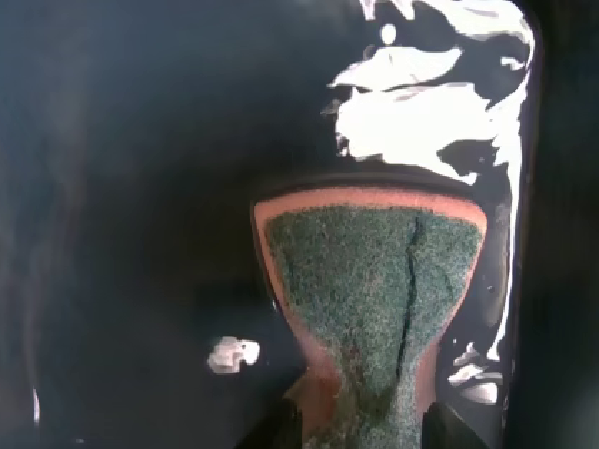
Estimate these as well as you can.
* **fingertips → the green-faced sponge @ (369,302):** 3 cm
